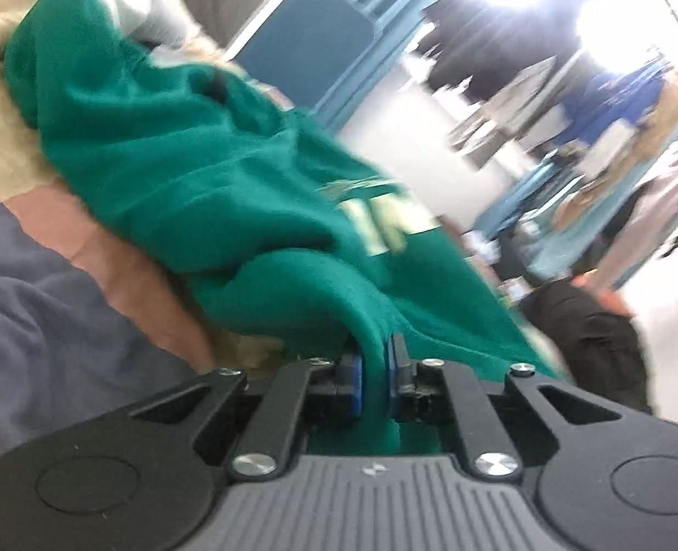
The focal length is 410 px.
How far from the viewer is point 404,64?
6.820 feet

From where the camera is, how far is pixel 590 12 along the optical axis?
3.740ft

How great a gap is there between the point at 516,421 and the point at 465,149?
2093 millimetres

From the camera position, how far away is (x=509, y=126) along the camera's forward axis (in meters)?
1.697

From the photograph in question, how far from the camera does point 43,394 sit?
150mm

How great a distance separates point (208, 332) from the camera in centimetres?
26.2

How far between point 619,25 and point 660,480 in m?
2.251

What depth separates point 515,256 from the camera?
84.65 inches

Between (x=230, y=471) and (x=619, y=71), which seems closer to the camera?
(x=230, y=471)

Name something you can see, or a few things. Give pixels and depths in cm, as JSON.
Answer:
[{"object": "patchwork bedspread", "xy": [49, 298], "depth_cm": 18.5}]

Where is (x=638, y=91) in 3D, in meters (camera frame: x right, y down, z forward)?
(1.193, -0.732, 1.206)

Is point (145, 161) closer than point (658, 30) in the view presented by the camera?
Yes

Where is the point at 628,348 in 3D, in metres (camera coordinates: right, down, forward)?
(0.602, 0.164, 0.701)

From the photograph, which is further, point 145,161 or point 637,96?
point 637,96

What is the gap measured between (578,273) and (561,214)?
574mm

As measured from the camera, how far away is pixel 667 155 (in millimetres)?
1540

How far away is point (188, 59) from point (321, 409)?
74.5 centimetres

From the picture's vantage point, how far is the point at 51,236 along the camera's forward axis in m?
0.221
